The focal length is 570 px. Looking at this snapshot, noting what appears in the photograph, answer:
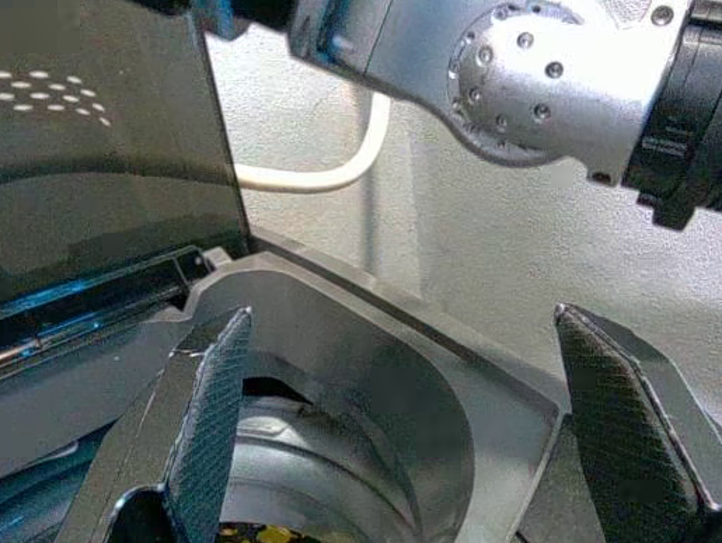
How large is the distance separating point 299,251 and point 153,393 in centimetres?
33.8

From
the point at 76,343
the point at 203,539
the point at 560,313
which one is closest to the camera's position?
the point at 203,539

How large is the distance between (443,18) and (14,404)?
1.160 feet

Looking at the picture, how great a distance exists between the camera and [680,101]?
0.15 meters

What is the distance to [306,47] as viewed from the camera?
7.36 inches

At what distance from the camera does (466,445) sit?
0.24 meters

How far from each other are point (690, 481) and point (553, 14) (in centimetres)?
13.8

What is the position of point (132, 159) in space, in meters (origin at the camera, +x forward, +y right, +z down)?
(0.390, -0.160, -0.079)

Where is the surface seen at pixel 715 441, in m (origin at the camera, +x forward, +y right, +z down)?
(0.075, 0.045, 0.021)

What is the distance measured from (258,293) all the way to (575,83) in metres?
0.29

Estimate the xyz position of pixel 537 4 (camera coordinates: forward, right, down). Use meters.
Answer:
(0.165, 0.051, -0.077)

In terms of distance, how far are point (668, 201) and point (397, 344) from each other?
0.18 m

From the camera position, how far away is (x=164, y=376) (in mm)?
84

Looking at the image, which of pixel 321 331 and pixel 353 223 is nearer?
pixel 321 331

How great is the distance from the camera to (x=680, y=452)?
7.4 centimetres

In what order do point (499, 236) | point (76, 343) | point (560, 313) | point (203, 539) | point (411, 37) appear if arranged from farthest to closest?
point (499, 236) → point (76, 343) → point (411, 37) → point (560, 313) → point (203, 539)

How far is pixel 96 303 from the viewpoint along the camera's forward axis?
0.38 m

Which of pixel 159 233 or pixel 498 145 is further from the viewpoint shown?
pixel 159 233

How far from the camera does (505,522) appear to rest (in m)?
0.19

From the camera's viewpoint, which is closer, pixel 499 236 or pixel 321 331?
pixel 321 331

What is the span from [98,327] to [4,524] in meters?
0.16

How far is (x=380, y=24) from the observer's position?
0.18m

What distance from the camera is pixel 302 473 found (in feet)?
1.49
